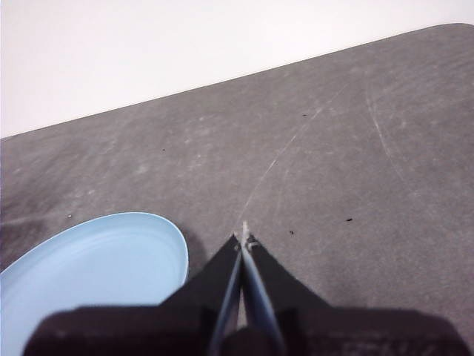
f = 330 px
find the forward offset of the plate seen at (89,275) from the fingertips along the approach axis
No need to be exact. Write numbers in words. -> Fifteen centimetres
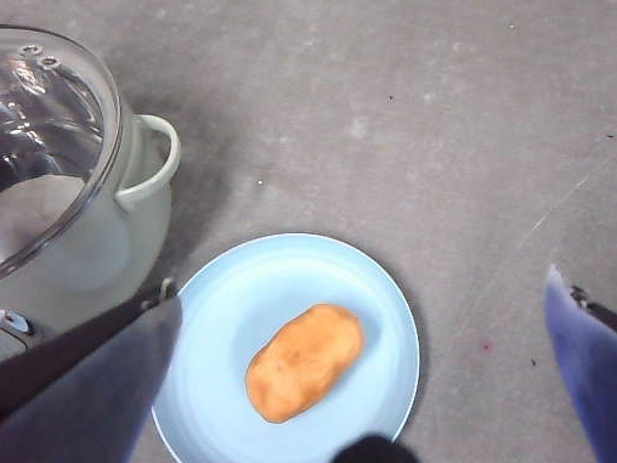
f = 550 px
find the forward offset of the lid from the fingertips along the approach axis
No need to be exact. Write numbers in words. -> Thirty-four centimetres
